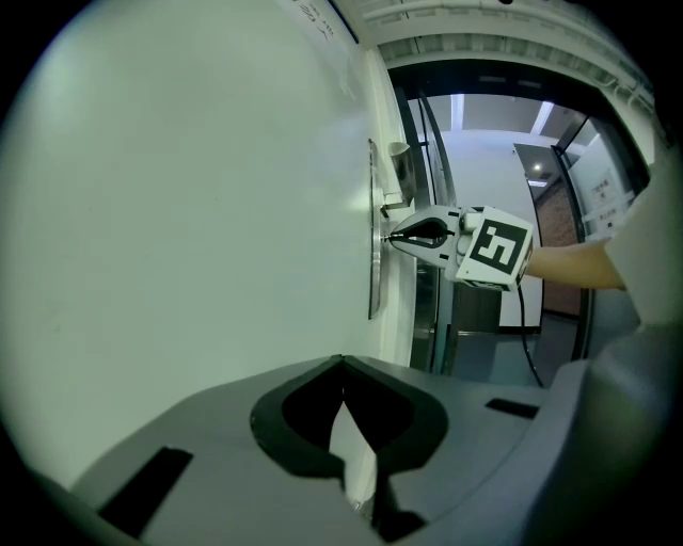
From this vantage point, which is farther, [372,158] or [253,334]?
[372,158]

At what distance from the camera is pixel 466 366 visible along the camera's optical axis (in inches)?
57.60

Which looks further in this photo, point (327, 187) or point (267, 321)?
point (327, 187)

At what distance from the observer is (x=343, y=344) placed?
0.178 m

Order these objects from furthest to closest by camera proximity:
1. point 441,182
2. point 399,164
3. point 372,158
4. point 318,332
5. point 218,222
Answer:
point 441,182, point 372,158, point 399,164, point 318,332, point 218,222

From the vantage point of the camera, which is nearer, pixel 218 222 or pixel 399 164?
pixel 218 222

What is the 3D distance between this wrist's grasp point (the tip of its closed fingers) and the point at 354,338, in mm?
100

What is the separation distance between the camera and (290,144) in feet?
0.336

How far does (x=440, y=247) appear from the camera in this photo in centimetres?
21.3

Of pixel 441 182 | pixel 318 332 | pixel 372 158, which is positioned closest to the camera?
pixel 318 332

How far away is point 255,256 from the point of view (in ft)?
0.285

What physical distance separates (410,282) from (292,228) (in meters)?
0.316

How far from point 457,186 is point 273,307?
3797 millimetres

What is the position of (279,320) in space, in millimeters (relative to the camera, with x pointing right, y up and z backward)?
(-41, -32, -102)

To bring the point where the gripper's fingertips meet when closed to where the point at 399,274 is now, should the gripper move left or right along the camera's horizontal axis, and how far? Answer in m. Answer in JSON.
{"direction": "right", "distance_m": 0.112}

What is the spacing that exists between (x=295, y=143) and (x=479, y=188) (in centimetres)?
386.2

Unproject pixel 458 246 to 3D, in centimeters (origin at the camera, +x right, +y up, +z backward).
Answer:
(15.9, 3.6, -18.7)

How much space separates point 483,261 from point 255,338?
0.233m

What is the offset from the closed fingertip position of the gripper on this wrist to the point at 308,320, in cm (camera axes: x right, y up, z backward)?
(-3.4, 1.5, -1.9)

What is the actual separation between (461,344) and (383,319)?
2722 mm

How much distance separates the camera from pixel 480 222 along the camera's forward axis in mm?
156

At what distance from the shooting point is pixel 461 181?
8.153 feet

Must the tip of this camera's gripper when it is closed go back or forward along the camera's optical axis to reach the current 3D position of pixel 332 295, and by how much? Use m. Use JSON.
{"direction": "forward", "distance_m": 0.048}

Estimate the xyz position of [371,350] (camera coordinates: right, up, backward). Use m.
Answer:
(0.055, -0.134, -0.261)

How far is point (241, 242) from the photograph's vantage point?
0.079m

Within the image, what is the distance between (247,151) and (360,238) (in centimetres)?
16.4

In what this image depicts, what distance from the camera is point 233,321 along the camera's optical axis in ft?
0.245
